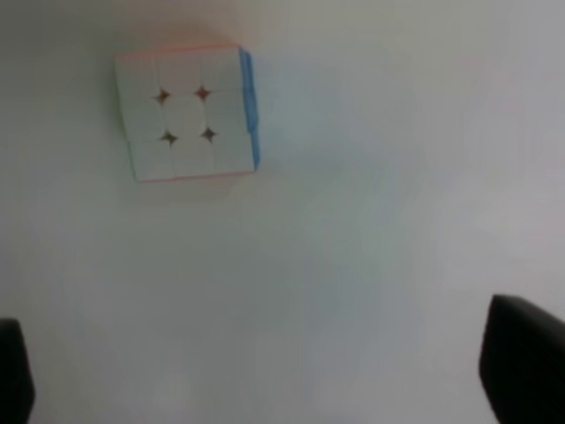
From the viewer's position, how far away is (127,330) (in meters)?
0.319

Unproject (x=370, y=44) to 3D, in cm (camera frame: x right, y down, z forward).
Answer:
(4.3, -9.3, 28.2)

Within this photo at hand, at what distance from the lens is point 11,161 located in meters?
0.296

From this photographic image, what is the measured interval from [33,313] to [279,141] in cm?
17.4

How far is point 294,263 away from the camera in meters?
0.309

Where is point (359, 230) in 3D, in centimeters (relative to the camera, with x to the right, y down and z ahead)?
(4.1, 0.4, 30.4)

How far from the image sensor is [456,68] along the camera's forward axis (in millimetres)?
285

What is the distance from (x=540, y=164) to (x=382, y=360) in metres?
0.142

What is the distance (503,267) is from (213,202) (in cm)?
16.8

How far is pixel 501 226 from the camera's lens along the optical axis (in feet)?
0.996

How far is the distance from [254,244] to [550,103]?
0.175 meters

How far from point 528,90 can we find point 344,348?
0.174 m

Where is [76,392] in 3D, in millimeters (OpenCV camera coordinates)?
(-128, 102, 331)

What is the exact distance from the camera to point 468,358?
322 mm

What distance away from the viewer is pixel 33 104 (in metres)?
0.289

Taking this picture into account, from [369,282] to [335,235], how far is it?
1.35 inches

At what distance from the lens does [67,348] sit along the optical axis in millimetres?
323

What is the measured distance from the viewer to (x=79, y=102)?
289 millimetres
